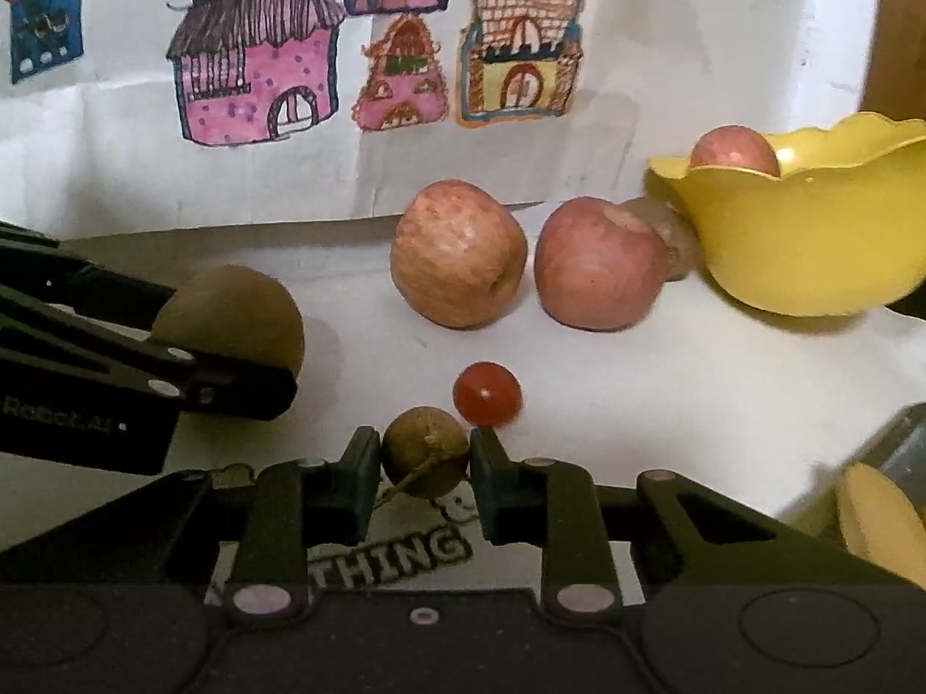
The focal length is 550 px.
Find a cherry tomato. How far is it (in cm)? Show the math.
Position in the image: (488, 392)
Opposite edges: (463, 371), (513, 421)
Apparent span = √((513 - 463)² + (421 - 371)²) = 71 px
Physical span ≈ 2.6 cm
Distance from the camera = focal length · physical span / apparent span = 550 · 2.6 / 71 = 20.1 cm
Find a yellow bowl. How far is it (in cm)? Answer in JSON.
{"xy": [816, 243], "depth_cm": 22.3}
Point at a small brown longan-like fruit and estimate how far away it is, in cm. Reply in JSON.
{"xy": [425, 457], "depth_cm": 13.3}
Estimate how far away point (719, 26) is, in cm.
32.0
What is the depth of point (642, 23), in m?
0.293
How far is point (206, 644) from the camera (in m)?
0.046
